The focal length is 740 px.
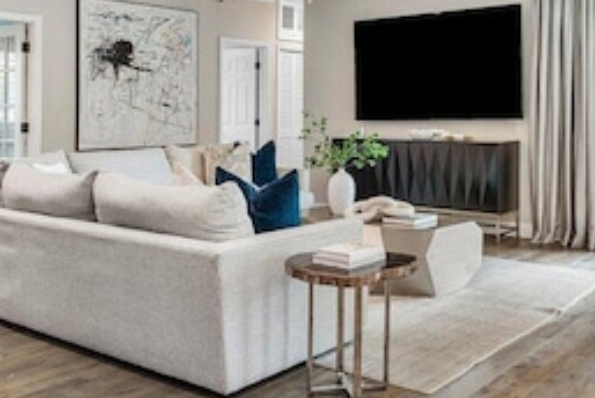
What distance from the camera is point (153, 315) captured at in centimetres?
320

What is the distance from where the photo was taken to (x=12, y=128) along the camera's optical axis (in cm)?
683

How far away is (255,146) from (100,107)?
7.39 feet

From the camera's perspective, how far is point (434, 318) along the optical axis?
163 inches

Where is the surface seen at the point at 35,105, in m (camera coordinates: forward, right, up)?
(6.61, -2.31, 0.85)

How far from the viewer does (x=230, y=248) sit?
9.71 ft

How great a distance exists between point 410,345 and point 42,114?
4.37 meters

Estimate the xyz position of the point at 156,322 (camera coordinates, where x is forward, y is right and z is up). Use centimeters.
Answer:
(320, -59, -51)

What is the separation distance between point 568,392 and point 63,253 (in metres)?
2.34

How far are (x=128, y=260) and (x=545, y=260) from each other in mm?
3592

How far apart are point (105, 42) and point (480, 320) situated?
15.2ft

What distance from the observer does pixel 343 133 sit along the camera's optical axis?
7873mm

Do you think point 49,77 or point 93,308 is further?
point 49,77

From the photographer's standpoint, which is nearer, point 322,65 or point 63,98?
point 63,98

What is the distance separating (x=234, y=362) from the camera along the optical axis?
119 inches

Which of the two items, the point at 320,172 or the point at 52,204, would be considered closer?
the point at 52,204

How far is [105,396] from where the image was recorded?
3.11 metres

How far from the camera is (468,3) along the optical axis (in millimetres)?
6785

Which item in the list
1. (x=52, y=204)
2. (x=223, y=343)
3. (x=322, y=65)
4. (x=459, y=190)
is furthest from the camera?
(x=322, y=65)

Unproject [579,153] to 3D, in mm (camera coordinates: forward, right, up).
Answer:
(6108, 2395, 389)

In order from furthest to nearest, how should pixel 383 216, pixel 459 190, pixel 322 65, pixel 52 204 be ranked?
1. pixel 322 65
2. pixel 459 190
3. pixel 383 216
4. pixel 52 204

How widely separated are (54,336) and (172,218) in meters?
1.08

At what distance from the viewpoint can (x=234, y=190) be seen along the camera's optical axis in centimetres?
309
